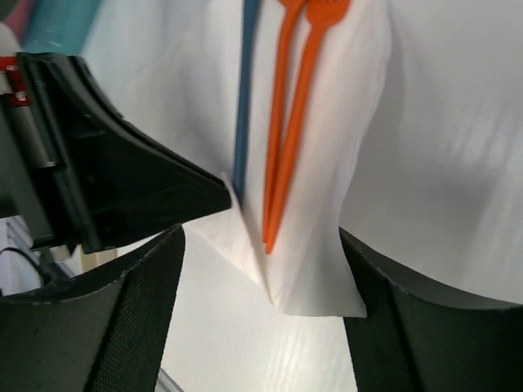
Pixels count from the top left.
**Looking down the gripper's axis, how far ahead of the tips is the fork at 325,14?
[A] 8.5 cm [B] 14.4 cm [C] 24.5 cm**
A

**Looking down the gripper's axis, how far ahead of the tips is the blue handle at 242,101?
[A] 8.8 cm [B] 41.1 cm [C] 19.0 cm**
A

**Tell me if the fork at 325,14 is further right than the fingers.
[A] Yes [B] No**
A

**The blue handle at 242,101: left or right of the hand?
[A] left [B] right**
A

